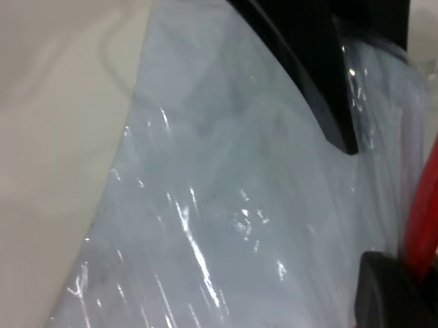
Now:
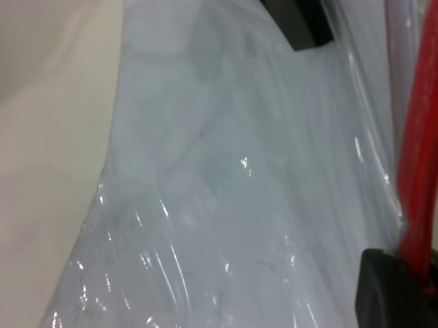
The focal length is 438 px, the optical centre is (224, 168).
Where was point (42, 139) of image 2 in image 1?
[15, 180]
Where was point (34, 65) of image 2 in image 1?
[8, 102]
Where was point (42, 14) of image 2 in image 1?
[20, 49]
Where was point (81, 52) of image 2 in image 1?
[64, 96]
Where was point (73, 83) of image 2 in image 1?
[52, 126]
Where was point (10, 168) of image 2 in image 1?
out of view
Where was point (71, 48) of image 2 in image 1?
[51, 90]
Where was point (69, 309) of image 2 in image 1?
out of view
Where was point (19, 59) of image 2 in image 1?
out of view
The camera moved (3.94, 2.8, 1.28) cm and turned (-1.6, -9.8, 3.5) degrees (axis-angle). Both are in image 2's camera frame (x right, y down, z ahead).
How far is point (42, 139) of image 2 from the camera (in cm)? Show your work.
In image 1: (15, 180)
Lens distortion: small
Without the rotation = (15, 180) rotated by (1.6, 9.8, -3.5) degrees = (102, 177)
Disparity in x = 102 − 42 = 60 px
Pixels from centre = 102 − 224 = -122 px
Depth = (focal length × move right − pixels from centre × move ahead) / disparity = (438 × 3.94 − (-122) × 1.28) / 60 = (1725.72 − (-156.16)) / 60 = 1881.88 / 60 = 31.4 cm
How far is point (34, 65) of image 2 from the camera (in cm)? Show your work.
In image 1: (8, 102)
Lens distortion: small
Without the rotation = (8, 102) rotated by (1.6, 9.8, -3.5) degrees = (90, 104)
Disparity in x = 90 − 34 = 56 px
Pixels from centre = 90 − 224 = -134 px
Depth = (focal length × move right − pixels from centre × move ahead) / disparity = (438 × 3.94 − (-134) × 1.28) / 56 = (1725.72 − (-171.52)) / 56 = 1897.24 / 56 = 33.9 cm
